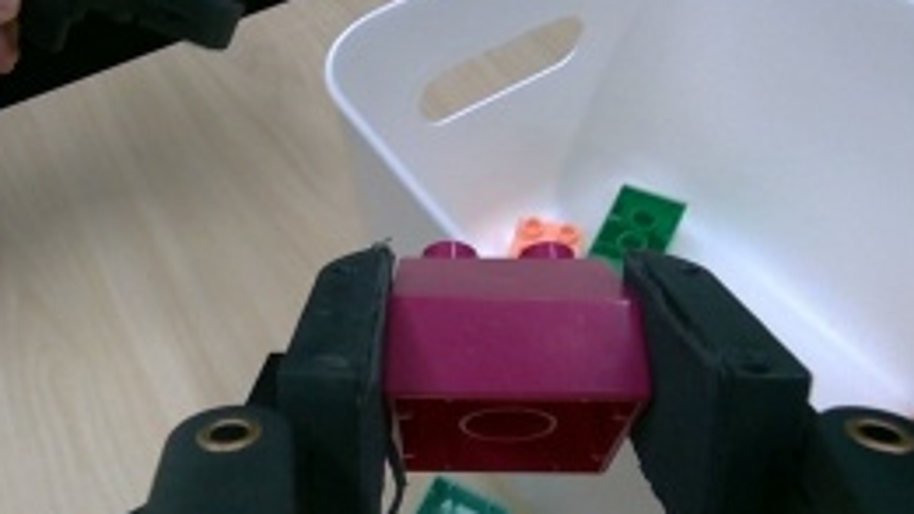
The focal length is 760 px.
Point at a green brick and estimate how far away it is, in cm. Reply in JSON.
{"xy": [646, 222], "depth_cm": 35.4}
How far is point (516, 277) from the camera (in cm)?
9.9
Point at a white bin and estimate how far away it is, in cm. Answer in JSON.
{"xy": [824, 33], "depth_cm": 28.1}
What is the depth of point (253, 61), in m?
0.486
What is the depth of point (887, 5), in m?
0.257
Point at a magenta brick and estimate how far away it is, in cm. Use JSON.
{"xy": [513, 365], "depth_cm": 8.9}
